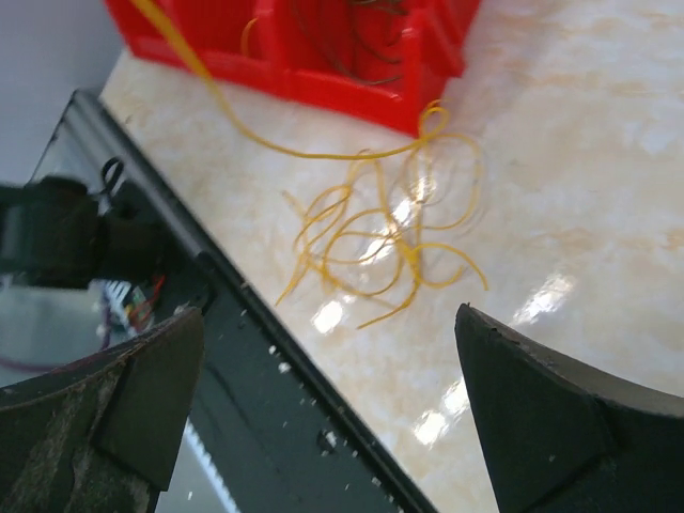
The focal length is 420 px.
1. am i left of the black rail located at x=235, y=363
Nope
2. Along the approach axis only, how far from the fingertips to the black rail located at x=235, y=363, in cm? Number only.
8.1
